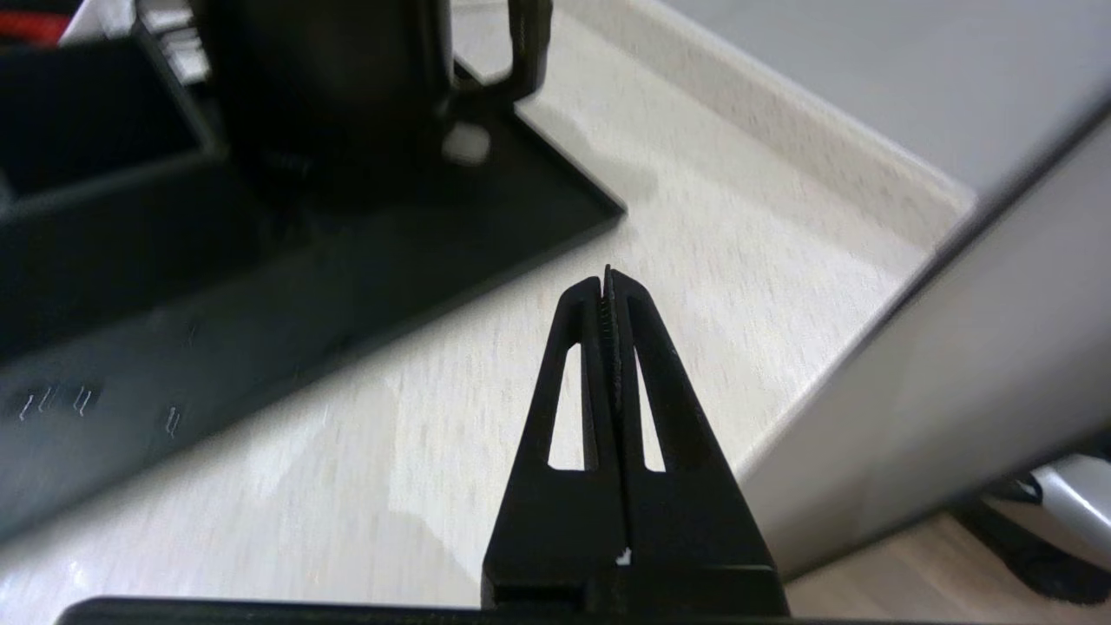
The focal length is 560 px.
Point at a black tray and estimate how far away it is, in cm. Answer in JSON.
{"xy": [198, 328], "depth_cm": 26.8}
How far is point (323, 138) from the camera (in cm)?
30.7
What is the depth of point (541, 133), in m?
0.397
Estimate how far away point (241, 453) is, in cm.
23.9
